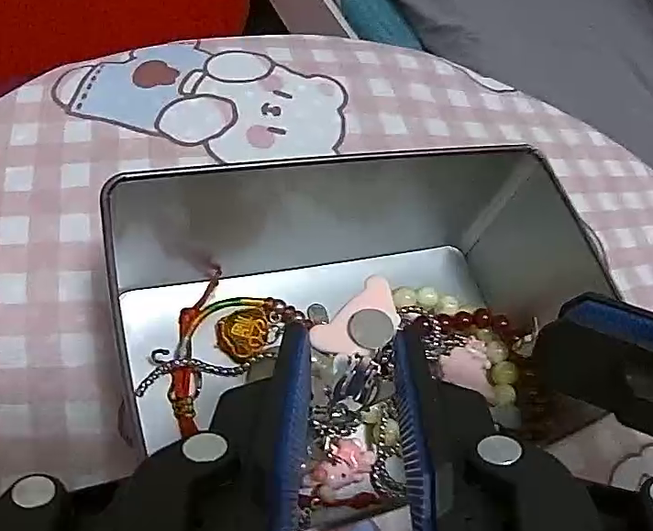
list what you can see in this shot A metal tin of beaded bracelets, cords, chains and pink trinkets on a pink and white checked cloth, with black and blue gripper fingers in front and grey fabric behind.
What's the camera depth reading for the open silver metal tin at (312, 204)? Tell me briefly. Looks like 0.174m.
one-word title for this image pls Trinkets
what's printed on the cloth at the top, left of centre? It's a white cartoon bear with pink cheeks.
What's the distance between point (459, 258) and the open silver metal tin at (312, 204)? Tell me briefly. My estimate is 0.086m.
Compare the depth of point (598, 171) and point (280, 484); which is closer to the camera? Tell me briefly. Point (280, 484) is nearer.
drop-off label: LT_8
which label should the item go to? It should go to LT_8.
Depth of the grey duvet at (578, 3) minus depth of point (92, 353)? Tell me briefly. 0.669m more distance.
